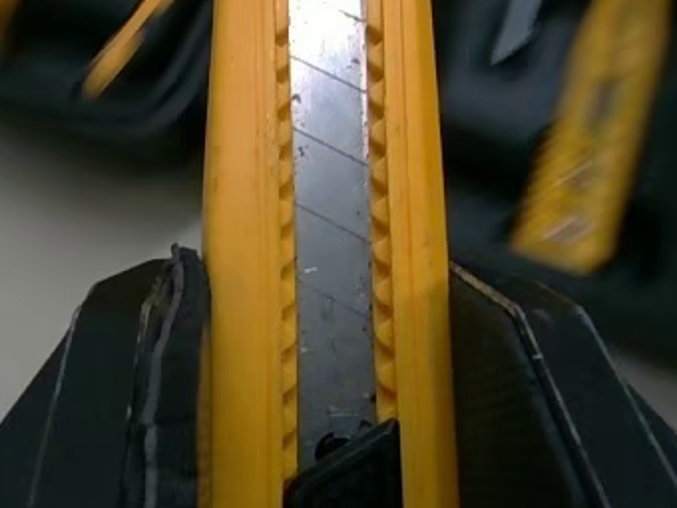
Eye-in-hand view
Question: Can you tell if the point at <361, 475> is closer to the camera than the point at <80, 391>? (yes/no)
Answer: no

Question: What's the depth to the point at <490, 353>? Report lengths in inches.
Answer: 3.0 inches

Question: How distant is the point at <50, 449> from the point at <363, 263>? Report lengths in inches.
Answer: 1.9 inches

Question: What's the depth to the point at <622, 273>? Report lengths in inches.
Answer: 6.7 inches

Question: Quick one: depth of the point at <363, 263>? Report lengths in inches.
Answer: 3.8 inches

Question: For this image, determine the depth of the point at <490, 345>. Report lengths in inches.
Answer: 3.0 inches

